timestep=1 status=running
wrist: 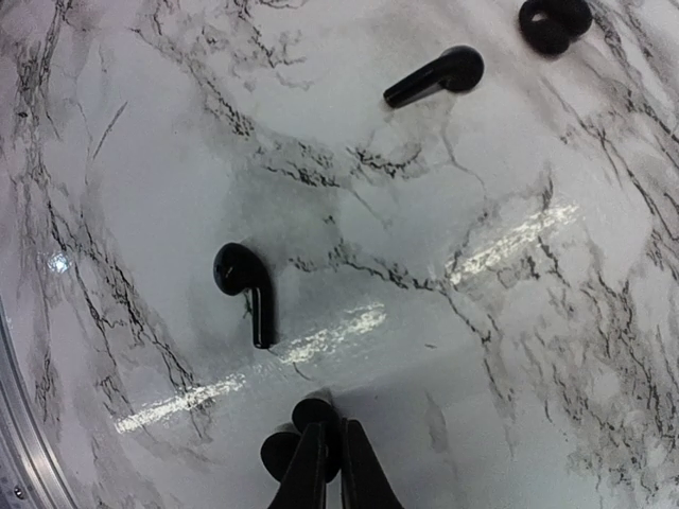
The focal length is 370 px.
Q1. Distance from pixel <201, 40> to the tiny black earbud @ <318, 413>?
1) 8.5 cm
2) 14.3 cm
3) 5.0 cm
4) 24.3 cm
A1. 2

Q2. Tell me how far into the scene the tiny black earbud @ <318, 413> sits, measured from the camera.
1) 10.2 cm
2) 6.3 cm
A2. 1

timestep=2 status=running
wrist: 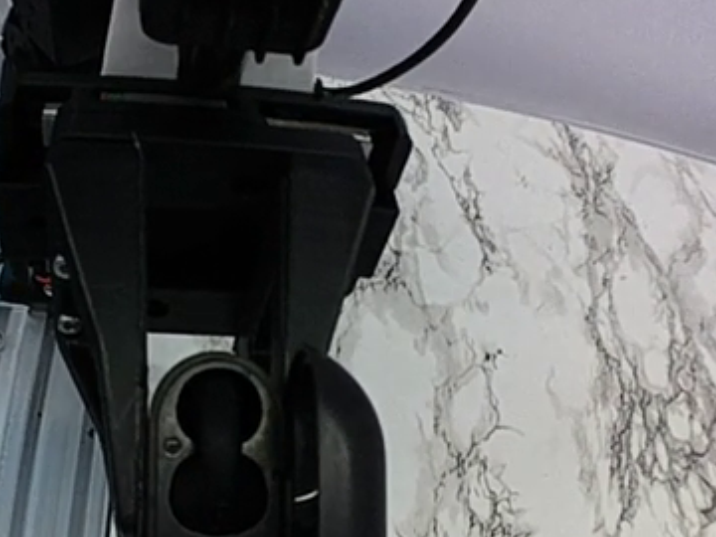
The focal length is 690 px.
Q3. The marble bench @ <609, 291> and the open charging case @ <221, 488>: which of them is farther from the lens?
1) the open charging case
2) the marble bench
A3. 2

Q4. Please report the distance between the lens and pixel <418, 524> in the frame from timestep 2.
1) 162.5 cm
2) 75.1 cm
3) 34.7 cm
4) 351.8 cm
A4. 3

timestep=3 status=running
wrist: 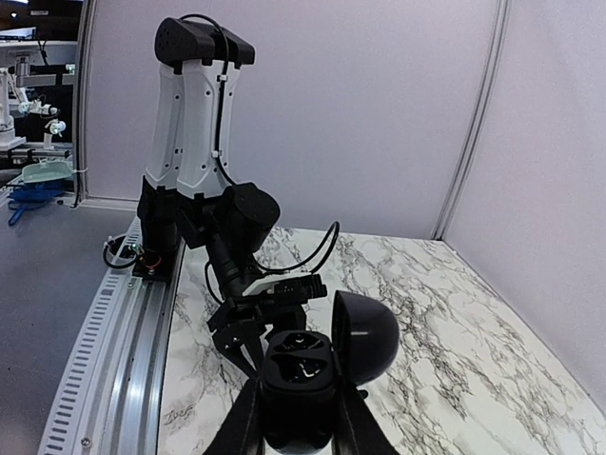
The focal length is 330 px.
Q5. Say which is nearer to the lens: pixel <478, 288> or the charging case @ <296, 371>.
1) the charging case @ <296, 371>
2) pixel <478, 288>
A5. 1

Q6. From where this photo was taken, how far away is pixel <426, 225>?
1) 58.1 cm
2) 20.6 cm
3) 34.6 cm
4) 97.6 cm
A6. 4

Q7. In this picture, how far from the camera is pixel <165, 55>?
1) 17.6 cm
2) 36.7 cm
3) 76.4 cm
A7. 2

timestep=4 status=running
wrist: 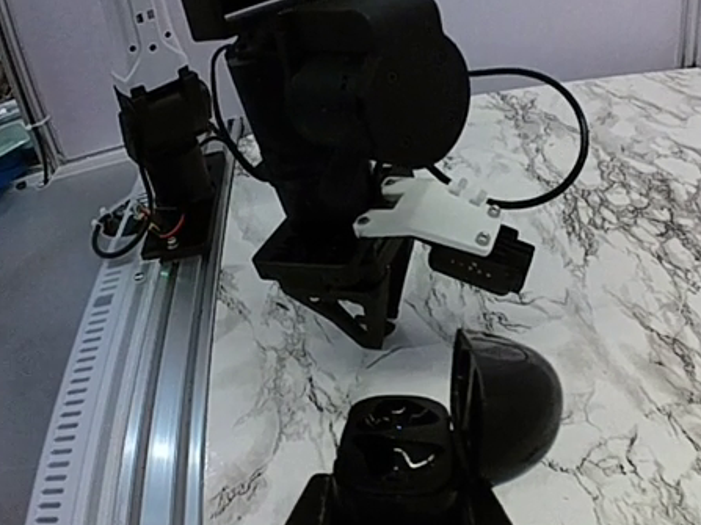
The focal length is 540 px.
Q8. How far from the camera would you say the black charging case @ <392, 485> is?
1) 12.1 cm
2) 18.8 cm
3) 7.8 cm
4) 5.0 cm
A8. 3

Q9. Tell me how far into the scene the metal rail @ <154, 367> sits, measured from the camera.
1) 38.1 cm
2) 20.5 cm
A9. 1

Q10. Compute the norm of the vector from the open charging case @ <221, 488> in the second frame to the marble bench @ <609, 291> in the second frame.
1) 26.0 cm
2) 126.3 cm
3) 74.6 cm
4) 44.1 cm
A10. 4

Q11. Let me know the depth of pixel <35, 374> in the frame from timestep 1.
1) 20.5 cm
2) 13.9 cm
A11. 2

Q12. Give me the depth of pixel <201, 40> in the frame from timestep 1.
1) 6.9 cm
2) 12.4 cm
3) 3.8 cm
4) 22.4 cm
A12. 2

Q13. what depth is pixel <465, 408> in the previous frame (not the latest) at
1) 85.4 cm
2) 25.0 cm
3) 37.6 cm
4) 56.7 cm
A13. 3

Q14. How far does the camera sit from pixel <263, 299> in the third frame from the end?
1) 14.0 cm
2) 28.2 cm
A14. 1

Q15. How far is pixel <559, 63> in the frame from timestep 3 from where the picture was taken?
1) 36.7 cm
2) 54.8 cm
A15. 2

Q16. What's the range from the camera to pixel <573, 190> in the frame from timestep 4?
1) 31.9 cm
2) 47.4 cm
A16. 2

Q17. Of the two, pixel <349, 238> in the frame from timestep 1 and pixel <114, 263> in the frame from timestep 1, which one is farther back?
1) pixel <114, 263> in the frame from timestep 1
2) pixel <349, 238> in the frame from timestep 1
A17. 1

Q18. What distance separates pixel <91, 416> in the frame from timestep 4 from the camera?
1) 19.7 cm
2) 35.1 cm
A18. 2

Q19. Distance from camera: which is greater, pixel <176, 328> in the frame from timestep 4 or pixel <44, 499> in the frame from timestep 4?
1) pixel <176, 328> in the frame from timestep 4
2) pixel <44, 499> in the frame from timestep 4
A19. 1

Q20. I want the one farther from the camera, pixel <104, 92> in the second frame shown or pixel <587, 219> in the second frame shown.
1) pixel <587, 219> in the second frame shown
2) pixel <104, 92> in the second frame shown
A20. 1

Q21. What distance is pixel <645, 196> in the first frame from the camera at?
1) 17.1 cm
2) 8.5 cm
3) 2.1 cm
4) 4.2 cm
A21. 2

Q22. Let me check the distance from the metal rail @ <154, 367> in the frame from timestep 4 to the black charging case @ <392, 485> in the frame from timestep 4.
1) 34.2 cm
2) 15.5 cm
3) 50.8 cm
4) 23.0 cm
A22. 1

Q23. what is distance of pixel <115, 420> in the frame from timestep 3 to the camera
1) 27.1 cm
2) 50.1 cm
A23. 1

